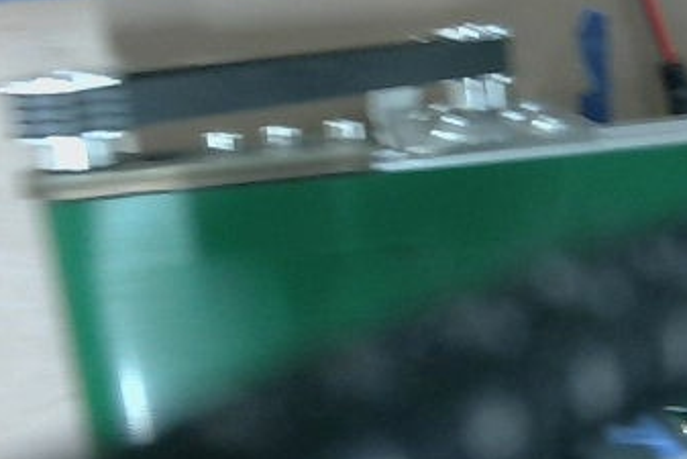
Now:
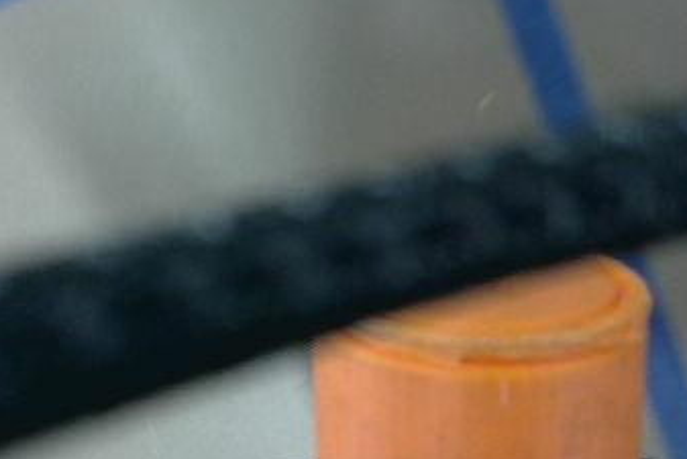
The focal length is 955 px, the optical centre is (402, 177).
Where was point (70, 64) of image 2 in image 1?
out of view
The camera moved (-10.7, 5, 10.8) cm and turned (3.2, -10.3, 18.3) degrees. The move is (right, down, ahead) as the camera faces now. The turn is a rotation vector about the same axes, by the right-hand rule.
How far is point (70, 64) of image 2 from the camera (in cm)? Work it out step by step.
In image 1: out of view, so can't triangulate
Depth by eye ~ 20.9 cm
